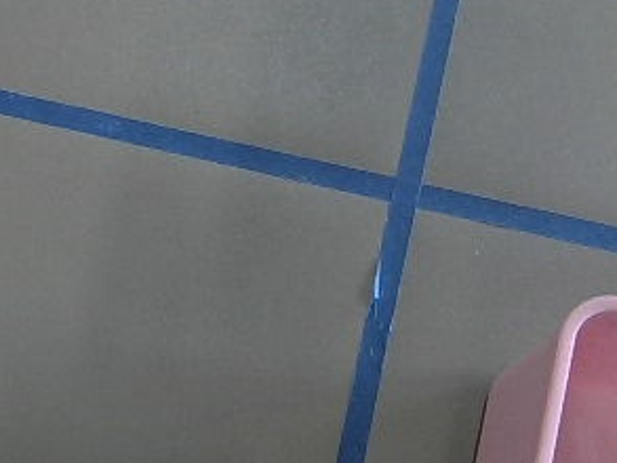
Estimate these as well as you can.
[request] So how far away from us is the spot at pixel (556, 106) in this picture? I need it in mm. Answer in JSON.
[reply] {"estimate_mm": 396}
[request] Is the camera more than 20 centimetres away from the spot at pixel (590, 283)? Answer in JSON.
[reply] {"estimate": true}
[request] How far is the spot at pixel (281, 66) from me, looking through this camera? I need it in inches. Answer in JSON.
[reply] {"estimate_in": 15.3}
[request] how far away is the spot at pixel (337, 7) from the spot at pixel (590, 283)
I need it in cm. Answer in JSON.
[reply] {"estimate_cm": 14.6}
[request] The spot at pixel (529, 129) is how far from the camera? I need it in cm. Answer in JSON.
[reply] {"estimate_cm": 39.2}
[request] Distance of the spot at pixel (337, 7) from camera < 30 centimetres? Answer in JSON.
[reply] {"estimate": false}
